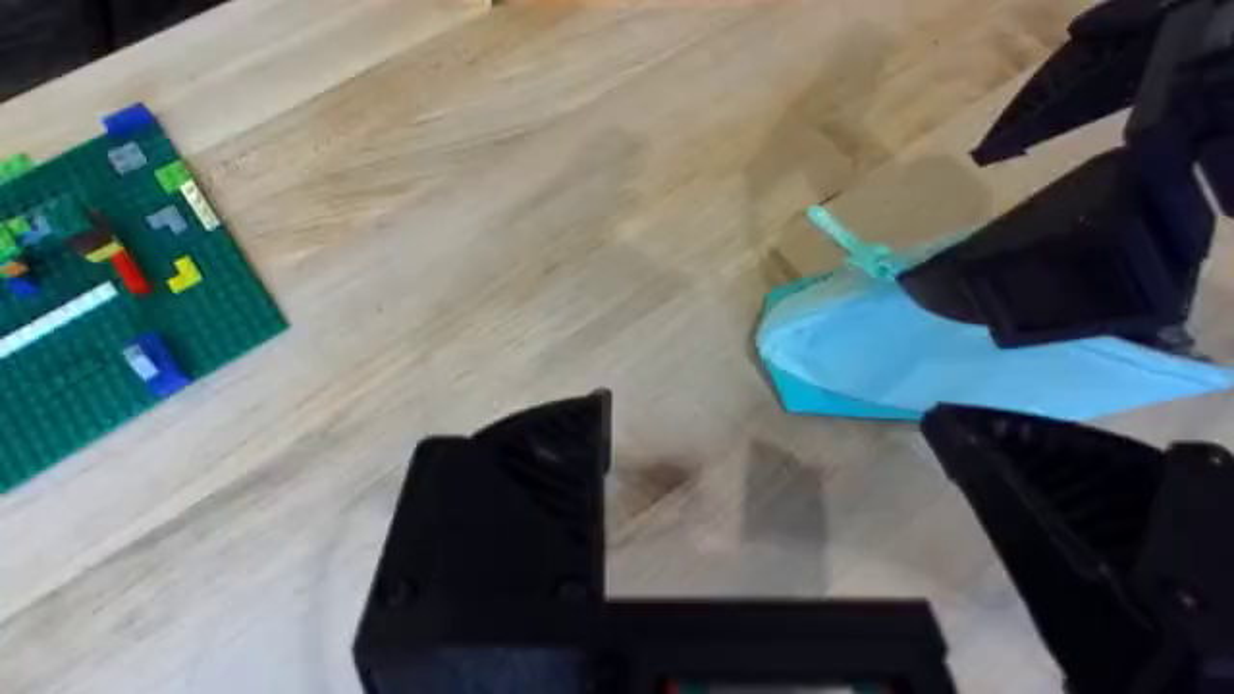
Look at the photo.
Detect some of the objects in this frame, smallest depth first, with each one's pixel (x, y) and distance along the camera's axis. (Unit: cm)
1. white lego brick: [135, 357]; 36.3 cm
2. blue lego brick: [149, 355]; 36.5 cm
3. white lego brick: [103, 293]; 38.3 cm
4. green lego baseplate: [122, 288]; 38.6 cm
5. yellow lego brick: [187, 276]; 39.2 cm
6. lime green lego brick: [172, 176]; 40.4 cm
7. blue lego brick: [135, 118]; 40.7 cm

